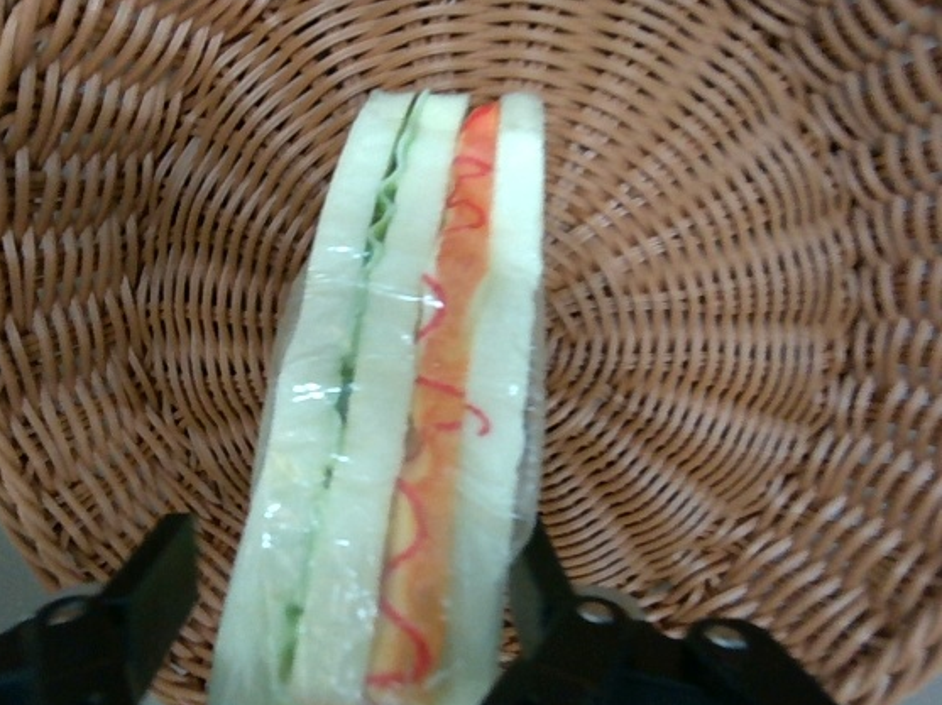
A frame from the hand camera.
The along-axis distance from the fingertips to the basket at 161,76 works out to 4 cm.
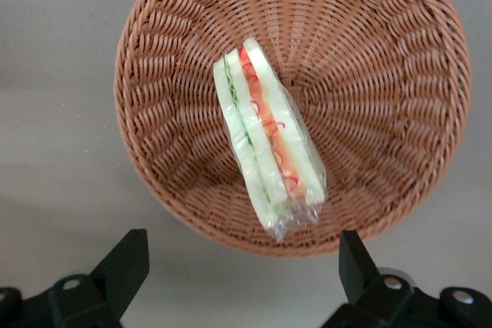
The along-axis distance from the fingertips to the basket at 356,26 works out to 14 cm.
